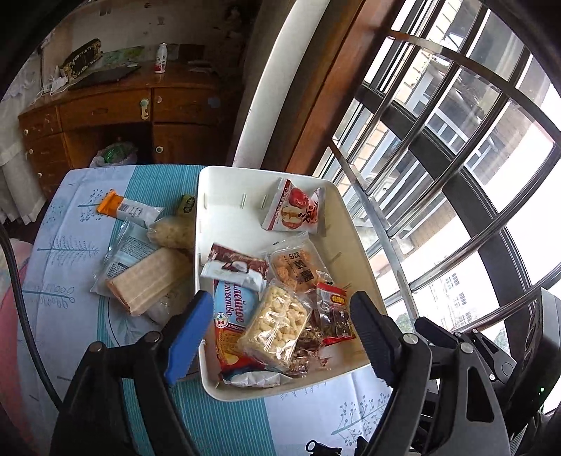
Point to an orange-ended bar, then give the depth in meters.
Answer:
(126,207), 0.297 meters

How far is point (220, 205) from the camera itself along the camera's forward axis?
0.374 meters

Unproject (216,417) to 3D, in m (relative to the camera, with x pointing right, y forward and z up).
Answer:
(-0.079, 0.193, -0.226)

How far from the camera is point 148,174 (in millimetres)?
372

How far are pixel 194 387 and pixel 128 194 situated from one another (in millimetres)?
347

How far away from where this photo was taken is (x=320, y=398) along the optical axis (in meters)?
0.244

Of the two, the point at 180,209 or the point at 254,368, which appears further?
the point at 180,209

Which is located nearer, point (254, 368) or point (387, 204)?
point (254, 368)

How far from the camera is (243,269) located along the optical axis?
26.9 cm

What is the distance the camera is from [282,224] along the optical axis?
1.228 ft

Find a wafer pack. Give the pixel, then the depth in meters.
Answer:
(147,280), 0.225 meters

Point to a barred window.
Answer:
(455, 140)

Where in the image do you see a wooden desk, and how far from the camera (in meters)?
(116, 116), 0.565 meters

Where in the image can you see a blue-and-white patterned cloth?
(59, 266)

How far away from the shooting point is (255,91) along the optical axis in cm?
46.3

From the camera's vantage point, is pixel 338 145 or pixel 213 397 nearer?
pixel 213 397

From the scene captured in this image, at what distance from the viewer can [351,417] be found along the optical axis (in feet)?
0.761

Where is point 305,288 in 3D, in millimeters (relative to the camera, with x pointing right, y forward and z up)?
(37, 297, -71)

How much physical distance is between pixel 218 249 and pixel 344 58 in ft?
1.719

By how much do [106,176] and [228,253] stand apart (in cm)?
33.8

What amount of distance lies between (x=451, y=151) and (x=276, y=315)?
40.4cm

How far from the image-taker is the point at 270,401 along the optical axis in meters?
0.226

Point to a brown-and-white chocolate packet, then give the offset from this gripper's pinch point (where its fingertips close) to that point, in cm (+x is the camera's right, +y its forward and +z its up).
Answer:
(235,267), offset (-5.4, 13.7, -0.2)
